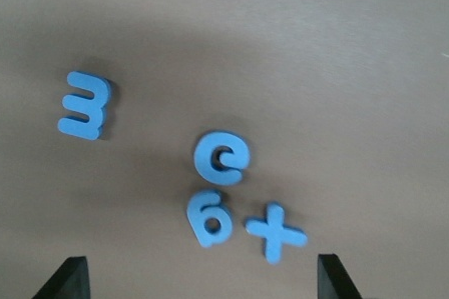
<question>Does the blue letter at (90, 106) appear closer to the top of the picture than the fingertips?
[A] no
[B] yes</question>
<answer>[B] yes</answer>
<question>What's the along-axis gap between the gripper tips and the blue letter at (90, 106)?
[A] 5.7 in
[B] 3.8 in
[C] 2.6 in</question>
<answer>[C] 2.6 in</answer>
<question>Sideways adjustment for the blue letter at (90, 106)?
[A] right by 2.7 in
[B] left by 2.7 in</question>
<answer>[B] left by 2.7 in</answer>
